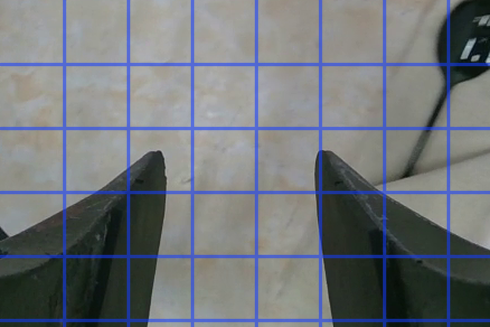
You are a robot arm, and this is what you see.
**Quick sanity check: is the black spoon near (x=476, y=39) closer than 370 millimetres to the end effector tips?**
Yes

